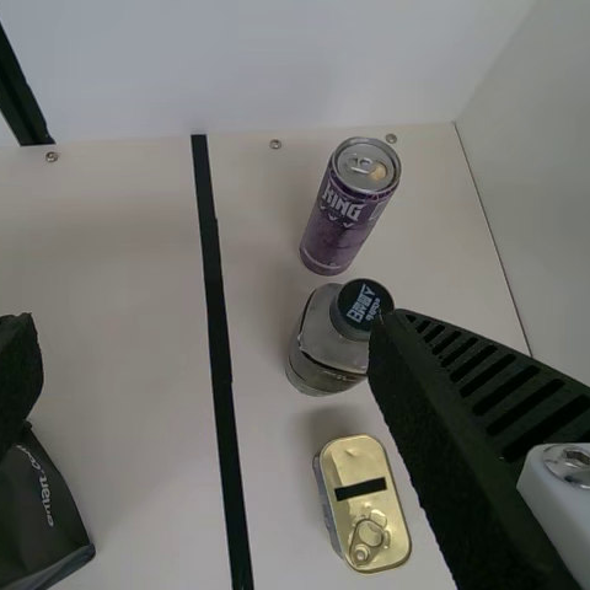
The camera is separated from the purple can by 15 in.
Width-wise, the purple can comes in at 2 in.
